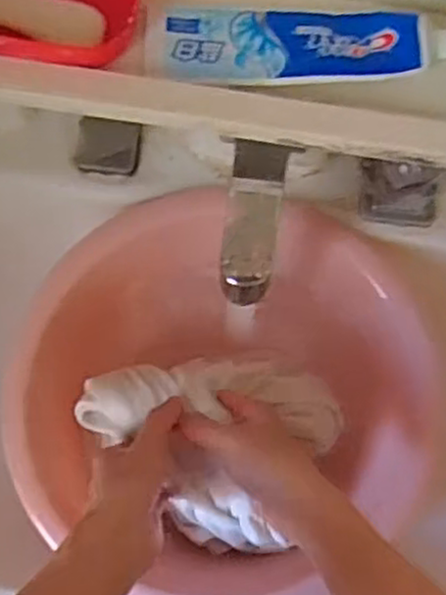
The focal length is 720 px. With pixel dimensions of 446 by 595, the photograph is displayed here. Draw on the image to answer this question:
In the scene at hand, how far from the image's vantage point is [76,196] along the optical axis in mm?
591

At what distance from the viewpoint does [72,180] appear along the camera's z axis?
592mm

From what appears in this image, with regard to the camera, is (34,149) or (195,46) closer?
(195,46)

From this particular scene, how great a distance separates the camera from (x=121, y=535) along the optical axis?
0.422m

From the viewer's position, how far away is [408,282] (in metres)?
0.585

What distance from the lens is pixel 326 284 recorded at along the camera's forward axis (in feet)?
2.059

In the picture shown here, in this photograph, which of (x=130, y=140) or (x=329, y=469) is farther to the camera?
(x=329, y=469)

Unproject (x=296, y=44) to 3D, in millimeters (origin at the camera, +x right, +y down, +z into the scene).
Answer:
(44, -151, 432)

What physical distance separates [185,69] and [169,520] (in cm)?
35.3

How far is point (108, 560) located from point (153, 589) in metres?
0.169

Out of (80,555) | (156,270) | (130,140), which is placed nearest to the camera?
(80,555)

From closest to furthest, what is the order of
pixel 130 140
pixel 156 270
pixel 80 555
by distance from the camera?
pixel 80 555 < pixel 130 140 < pixel 156 270

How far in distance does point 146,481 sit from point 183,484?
9.0 cm

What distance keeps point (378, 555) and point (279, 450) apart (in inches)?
3.75

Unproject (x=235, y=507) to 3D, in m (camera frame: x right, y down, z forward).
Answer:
(0.010, 0.156, 0.536)

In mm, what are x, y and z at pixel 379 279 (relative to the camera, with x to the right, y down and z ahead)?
(128, -14, 582)

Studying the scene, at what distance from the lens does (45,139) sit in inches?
23.00

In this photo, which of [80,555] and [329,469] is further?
[329,469]

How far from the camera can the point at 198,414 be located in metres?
0.513

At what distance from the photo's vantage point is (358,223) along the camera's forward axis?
0.568 m

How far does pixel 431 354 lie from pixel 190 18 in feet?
1.080

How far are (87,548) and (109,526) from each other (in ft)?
0.057

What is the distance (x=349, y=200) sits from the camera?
573 millimetres
